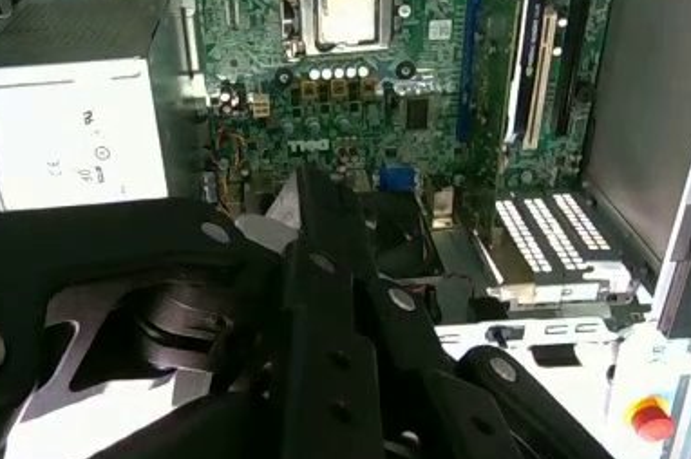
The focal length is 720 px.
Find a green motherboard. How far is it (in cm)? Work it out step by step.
Pixel: (402, 9)
Edge pixels: (198, 28), (605, 28)
Span in the image = 605 - 198 = 407 px
Actual span ~ 24.4 cm
Distance = focal length * actual span / span in the image = 720 * 24.4 / 407 = 43.2 cm
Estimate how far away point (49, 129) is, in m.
0.31
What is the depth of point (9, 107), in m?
0.30
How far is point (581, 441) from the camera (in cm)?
10.9
